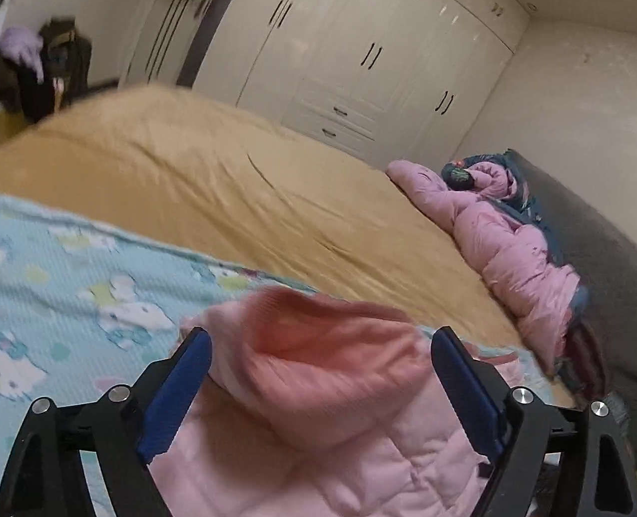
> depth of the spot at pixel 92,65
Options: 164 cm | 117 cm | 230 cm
164 cm
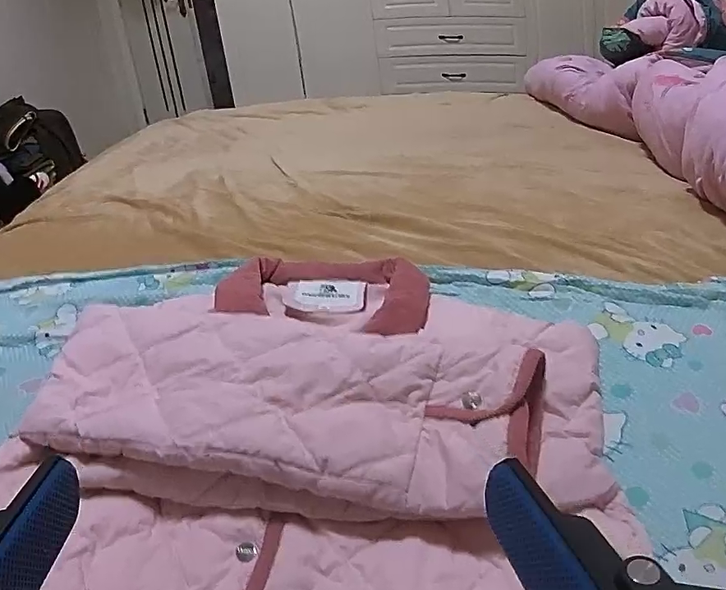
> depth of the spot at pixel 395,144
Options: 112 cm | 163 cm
112 cm
